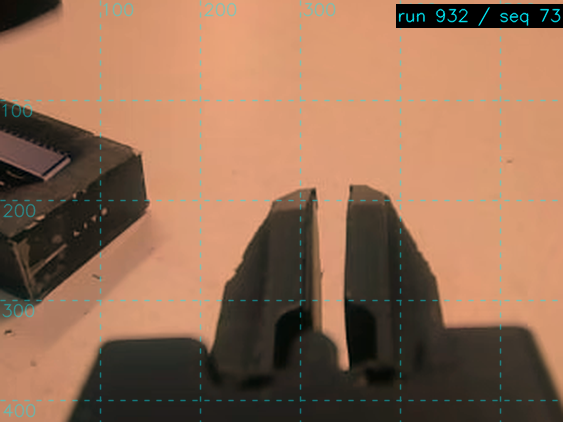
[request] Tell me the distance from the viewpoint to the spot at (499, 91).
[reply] 11.8 inches
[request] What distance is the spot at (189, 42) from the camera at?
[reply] 13.2 inches
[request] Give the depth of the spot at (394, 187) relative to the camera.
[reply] 8.4 inches
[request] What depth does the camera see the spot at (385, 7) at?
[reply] 16.8 inches
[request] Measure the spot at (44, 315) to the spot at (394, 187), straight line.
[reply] 5.4 inches
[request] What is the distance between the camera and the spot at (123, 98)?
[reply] 10.6 inches
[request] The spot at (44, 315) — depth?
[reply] 6.0 inches
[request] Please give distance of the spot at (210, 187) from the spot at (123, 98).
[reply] 3.7 inches
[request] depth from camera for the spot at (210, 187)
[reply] 8.2 inches
